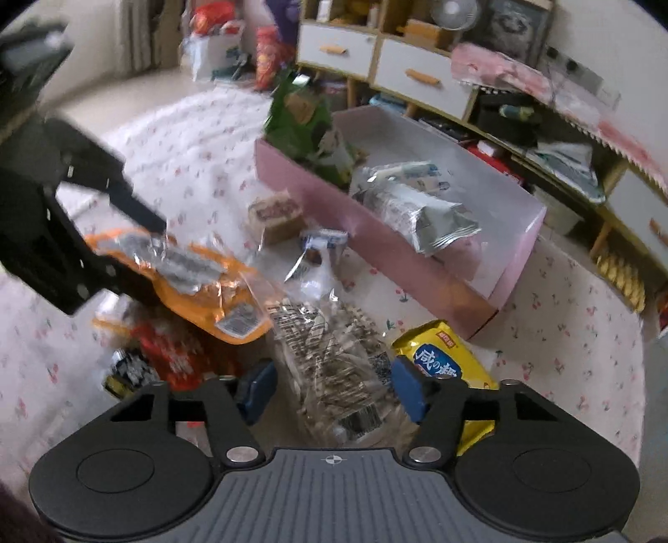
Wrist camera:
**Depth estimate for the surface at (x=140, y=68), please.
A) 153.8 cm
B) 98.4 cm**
A)

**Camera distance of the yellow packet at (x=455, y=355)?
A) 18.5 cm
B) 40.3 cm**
A)

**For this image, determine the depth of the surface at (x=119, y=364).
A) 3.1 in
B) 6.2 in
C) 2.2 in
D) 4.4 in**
B)

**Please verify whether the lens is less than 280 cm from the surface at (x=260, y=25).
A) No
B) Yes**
B)

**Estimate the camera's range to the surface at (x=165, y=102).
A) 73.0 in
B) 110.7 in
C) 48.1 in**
C)

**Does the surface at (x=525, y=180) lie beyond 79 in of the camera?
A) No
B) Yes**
A)

